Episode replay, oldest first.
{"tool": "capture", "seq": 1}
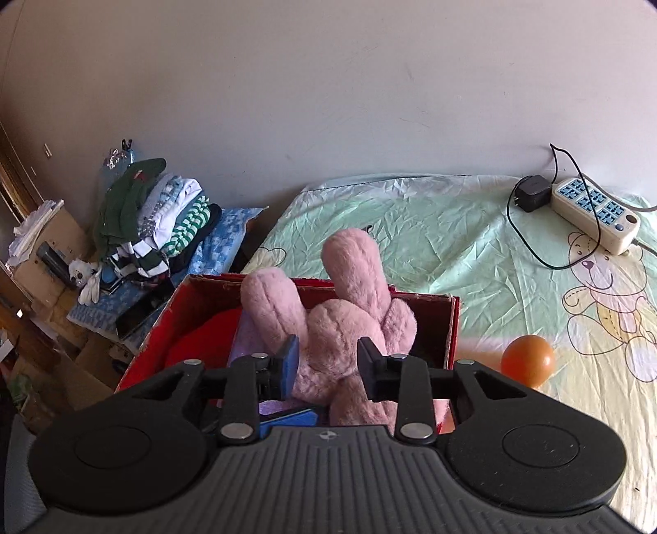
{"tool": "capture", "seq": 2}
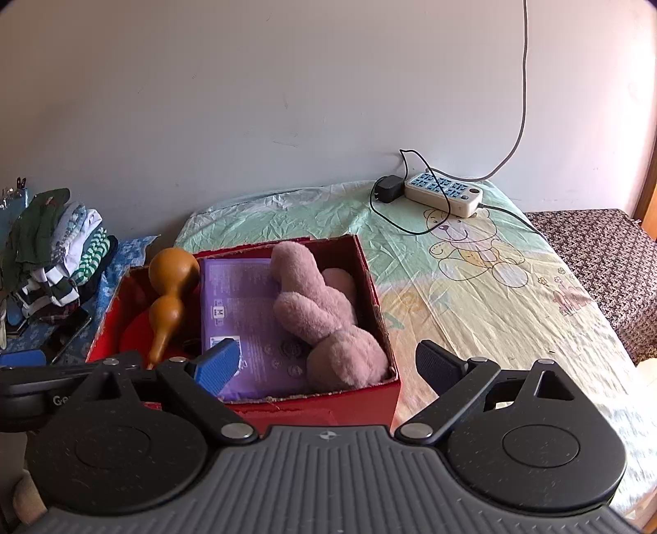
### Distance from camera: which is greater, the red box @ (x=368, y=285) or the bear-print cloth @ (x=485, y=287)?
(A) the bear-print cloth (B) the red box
A

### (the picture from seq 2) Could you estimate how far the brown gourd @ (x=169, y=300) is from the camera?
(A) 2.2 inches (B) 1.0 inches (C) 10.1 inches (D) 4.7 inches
C

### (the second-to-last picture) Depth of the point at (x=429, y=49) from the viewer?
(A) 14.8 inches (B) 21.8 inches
A

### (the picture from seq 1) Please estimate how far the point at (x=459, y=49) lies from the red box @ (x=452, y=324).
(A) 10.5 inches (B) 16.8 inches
B

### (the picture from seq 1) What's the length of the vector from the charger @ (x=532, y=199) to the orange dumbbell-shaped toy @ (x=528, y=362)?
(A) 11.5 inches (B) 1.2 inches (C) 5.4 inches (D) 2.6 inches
A

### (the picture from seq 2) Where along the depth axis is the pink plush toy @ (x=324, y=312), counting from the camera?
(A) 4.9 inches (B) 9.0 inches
B

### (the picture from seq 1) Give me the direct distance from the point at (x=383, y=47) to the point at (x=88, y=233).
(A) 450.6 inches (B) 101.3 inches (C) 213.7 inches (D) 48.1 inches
D

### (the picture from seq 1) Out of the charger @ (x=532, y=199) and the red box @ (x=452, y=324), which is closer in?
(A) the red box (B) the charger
A

